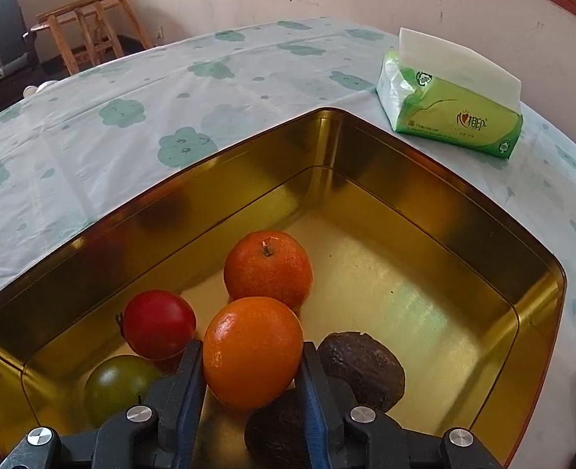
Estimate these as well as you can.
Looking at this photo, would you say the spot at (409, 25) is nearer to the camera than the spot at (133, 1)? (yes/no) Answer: yes
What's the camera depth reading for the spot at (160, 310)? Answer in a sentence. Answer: In this image, the depth of the spot at (160, 310) is roughly 0.126 m.
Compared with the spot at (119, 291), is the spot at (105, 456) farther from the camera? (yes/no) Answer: no
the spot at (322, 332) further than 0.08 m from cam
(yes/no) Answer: yes
